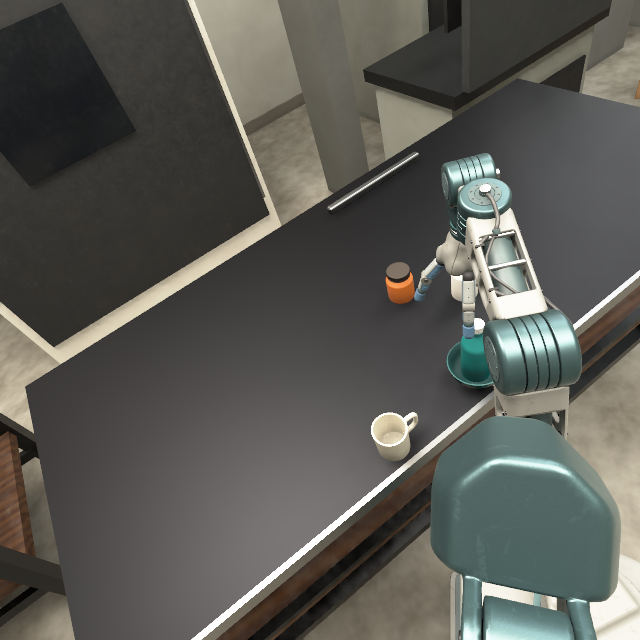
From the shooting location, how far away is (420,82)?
2.05m

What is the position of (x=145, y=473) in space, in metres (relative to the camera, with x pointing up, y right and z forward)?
(-0.379, -0.431, 1.104)

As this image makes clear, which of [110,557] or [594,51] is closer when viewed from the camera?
[110,557]

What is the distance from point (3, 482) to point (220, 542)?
136.5cm

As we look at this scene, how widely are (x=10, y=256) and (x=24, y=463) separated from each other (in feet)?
3.26

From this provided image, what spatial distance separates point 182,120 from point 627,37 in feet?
11.85

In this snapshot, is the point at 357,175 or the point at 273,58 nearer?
the point at 357,175

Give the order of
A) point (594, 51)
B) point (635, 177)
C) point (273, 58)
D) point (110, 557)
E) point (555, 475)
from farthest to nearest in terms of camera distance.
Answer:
1. point (273, 58)
2. point (594, 51)
3. point (635, 177)
4. point (110, 557)
5. point (555, 475)

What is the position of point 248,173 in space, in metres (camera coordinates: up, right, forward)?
(0.864, -0.422, 2.637)

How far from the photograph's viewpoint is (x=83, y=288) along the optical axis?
2465 mm

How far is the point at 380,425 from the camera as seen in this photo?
975 mm

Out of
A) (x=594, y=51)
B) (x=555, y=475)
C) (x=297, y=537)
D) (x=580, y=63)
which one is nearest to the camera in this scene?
(x=555, y=475)

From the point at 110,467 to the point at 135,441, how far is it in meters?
0.08

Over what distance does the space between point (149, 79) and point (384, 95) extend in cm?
115.5

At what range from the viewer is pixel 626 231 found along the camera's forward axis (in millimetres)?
1220

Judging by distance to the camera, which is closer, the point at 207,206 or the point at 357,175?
the point at 207,206

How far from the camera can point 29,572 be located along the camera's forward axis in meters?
1.51

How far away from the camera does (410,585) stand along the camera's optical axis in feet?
5.09

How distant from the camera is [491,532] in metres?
0.20

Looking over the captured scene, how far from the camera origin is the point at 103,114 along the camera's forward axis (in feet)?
6.75

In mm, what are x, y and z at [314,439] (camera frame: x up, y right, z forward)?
(-281, -13, 1052)

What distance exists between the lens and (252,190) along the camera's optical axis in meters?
2.71

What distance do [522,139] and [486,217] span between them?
1222 mm
